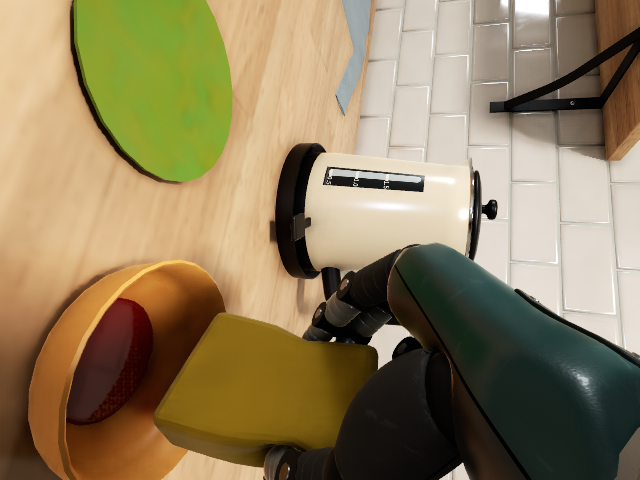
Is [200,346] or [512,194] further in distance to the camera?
[512,194]

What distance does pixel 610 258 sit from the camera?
596 millimetres

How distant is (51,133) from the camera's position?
0.18 meters

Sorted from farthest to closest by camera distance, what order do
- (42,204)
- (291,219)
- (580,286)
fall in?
1. (580,286)
2. (291,219)
3. (42,204)

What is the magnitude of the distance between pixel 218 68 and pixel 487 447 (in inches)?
11.91

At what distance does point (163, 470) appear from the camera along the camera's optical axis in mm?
203

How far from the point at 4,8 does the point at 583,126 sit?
2.661 ft

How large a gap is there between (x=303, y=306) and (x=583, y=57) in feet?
2.37

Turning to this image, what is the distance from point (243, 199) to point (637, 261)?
62.5cm

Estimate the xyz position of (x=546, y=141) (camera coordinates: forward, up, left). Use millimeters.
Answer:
(684, 182, -419)

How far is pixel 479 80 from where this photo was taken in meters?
0.76

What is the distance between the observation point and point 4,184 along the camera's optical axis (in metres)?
0.16

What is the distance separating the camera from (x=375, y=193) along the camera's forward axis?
0.41m

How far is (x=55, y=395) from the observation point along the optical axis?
0.14 metres

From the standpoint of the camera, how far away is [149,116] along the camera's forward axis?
23.0 centimetres

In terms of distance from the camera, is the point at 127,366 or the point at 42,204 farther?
the point at 127,366

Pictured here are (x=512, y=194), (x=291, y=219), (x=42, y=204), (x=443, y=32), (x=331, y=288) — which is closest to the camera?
(x=42, y=204)

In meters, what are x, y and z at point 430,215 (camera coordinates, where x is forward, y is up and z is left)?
(0.392, 0.026, -0.117)

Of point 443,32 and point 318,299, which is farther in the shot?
point 443,32

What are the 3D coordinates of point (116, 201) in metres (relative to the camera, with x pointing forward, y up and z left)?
(0.215, 0.022, 0.118)

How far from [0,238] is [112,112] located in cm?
8.4

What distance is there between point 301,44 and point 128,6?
29.2 cm

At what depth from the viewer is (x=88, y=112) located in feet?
0.64
